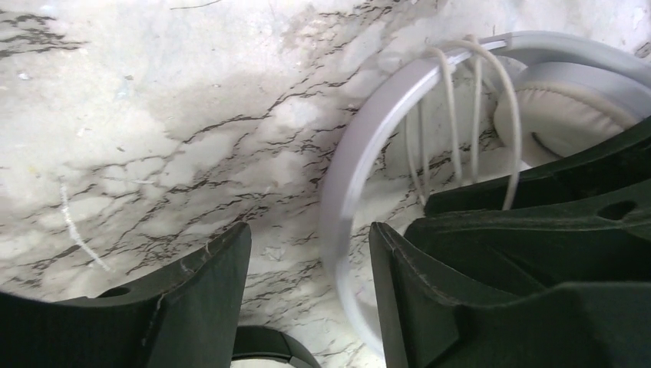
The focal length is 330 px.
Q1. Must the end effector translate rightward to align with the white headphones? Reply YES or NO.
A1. YES

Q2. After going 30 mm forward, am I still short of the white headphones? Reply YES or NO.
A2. YES

